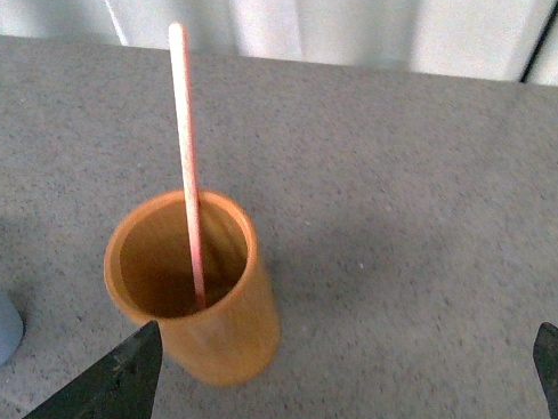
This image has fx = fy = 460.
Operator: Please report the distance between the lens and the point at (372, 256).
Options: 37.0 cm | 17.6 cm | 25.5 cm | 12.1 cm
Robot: 37.0 cm
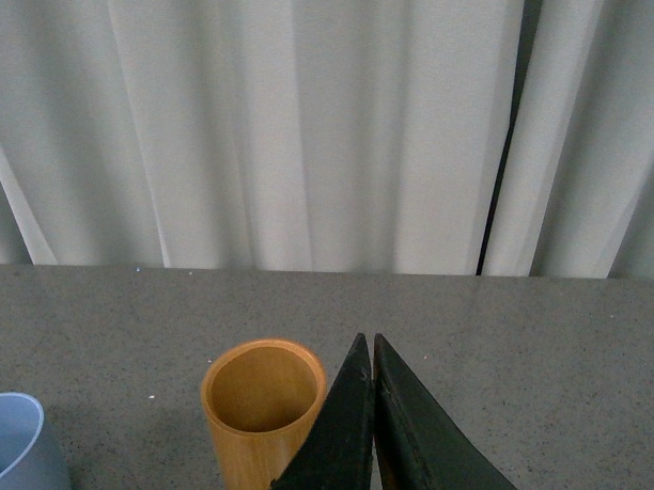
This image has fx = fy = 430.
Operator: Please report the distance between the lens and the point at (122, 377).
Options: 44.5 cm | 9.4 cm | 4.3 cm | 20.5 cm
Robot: 44.5 cm
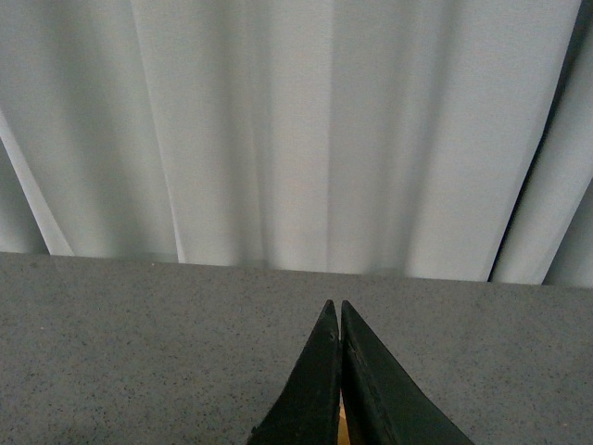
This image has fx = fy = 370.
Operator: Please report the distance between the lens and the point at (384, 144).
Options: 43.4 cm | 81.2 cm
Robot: 43.4 cm
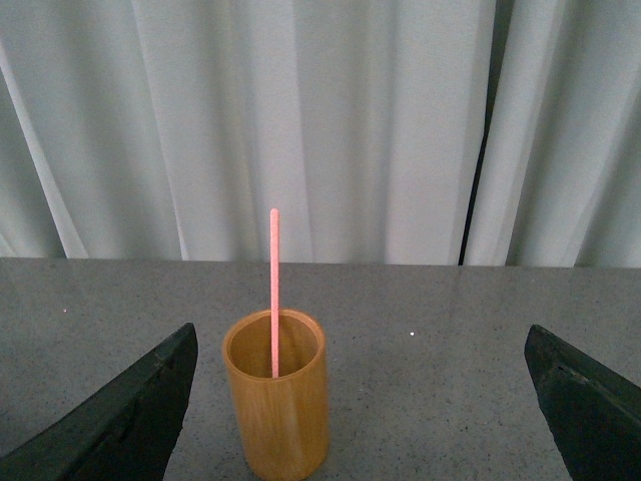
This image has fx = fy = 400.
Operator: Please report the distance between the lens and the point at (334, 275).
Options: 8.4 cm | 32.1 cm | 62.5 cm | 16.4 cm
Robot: 62.5 cm
